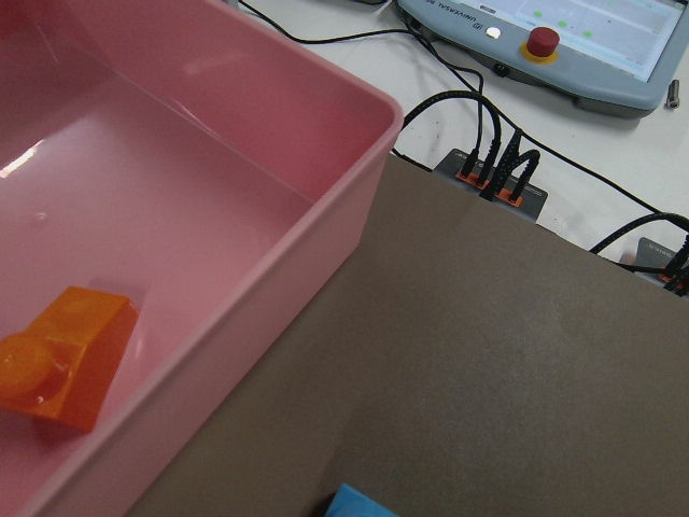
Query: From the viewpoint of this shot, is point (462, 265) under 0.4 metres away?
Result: yep
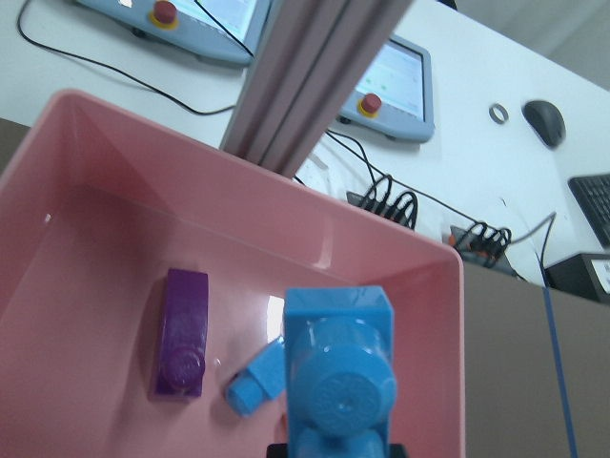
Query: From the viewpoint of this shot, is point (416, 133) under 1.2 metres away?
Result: yep
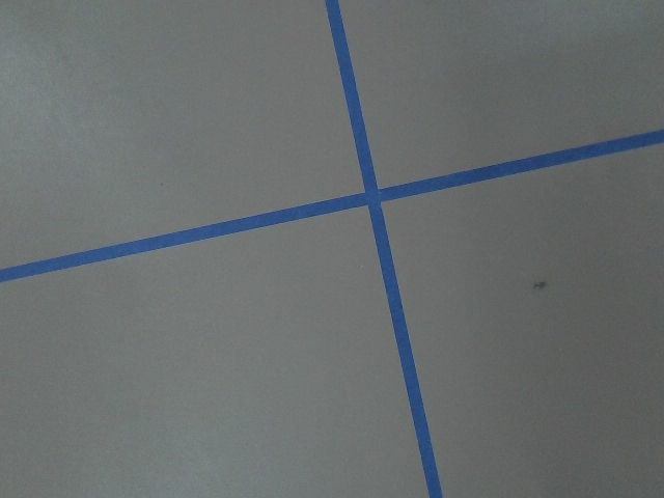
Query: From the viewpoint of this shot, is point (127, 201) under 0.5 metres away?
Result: yep
